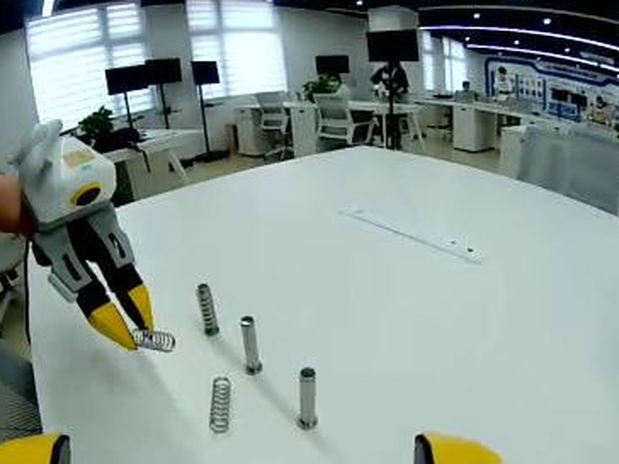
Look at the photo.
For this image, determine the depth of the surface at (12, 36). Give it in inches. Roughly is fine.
111 in
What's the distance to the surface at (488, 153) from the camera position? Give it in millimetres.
5233 mm
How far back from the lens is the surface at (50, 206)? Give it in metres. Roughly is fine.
0.22 m
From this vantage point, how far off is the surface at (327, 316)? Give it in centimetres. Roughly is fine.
40 cm
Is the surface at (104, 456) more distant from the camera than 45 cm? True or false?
false
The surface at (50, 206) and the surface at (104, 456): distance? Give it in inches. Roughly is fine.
8 in
